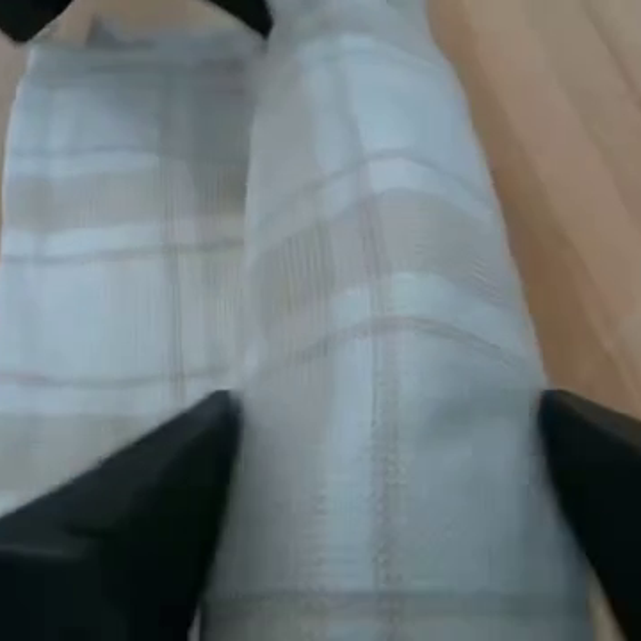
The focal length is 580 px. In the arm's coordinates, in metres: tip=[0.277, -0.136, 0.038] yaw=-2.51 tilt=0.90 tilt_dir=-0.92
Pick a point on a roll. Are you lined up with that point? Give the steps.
Roll: at (383, 321)
Where the gripper would land if it went straight down: (387, 427)
Gap right in the picture ≈ -0.001 m
Gap up in the picture ≈ 0.014 m
Picture right, in the arm's axes = (cos(yaw), sin(yaw)) = (cos(-2.51), sin(-2.51)) = (-0.807, -0.590)
Picture up, in the arm's axes = (-sin(yaw), cos(yaw)) = (0.590, -0.807)
Move = gap right × picture right + gap up × picture up = -0.001 × (-0.807, -0.590) + 0.014 × (0.590, -0.807) = (0.009, -0.011) m
Goal = tip + move = (0.277, -0.136) + (0.009, -0.011) = (0.286, -0.147) m
Distance to move = √(0.009² + (-0.011)²) = 0.014 m
Lined up (within 0.02 m)? 0.014 < 0.02, so yes
